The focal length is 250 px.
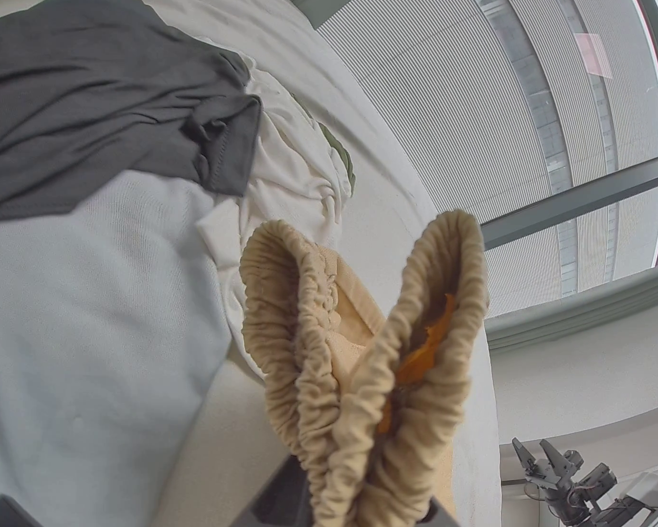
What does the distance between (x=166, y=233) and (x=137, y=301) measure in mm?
38

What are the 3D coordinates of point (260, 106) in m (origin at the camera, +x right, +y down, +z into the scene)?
(-0.053, -0.125, 0.179)

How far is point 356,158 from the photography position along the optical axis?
44.6 cm

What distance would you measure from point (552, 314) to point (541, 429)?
0.860m

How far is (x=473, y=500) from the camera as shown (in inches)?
13.76

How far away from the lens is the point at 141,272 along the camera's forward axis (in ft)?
0.342

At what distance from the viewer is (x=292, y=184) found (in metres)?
0.183

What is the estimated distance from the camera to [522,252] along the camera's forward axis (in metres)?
1.261

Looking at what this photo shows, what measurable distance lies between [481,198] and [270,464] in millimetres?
1489

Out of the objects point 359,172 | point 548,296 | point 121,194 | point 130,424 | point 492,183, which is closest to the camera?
point 130,424

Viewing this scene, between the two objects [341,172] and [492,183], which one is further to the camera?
[492,183]

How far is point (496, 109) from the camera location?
2.970ft

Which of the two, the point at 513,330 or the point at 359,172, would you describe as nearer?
the point at 359,172

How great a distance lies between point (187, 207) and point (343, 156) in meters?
0.231

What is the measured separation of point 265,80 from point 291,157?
0.155 metres

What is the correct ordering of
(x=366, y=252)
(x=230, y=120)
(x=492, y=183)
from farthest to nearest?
(x=492, y=183), (x=366, y=252), (x=230, y=120)

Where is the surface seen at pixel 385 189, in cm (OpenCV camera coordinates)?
(11.7, -15.6, 50.9)

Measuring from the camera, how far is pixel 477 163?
1099 millimetres

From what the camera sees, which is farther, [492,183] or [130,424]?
[492,183]

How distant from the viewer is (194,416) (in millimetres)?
112

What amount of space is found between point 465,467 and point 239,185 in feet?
2.023

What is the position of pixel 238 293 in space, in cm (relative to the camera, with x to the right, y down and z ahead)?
(-5.5, 1.7, 14.7)

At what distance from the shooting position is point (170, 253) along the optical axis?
0.118 metres
